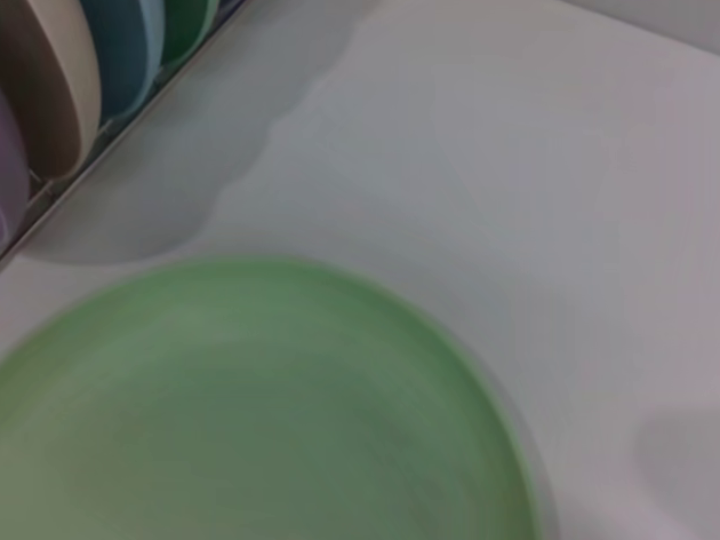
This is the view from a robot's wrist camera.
distance from camera to the point at column 318, row 95 in m? A rough figure will do. About 0.35 m
does the point at column 173, row 449 sit closer to the lens than the point at column 310, row 192 does
Answer yes or no. Yes
Along the viewing direction, how far away is the point at column 293, row 500 in m? A rough figure will do. About 0.25 m
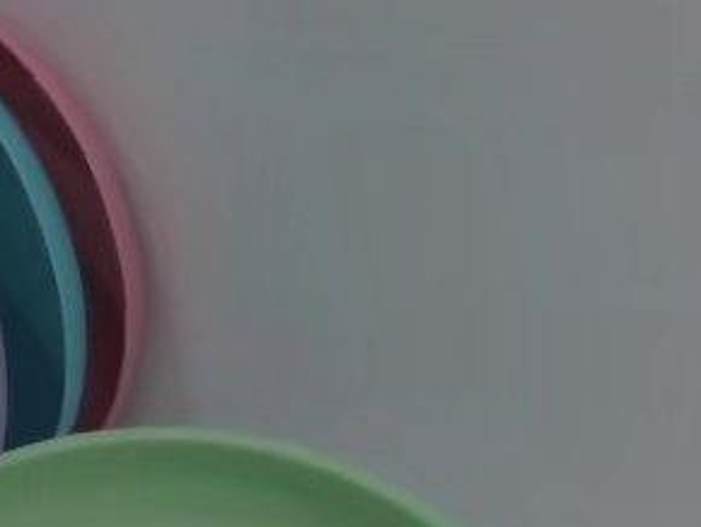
distance from camera to the point at column 578, row 465 in m? A rough figure will do. About 0.45 m
Along the viewing direction, how far away is the point at column 327, row 85 in m? A rough figure will do. About 0.45 m
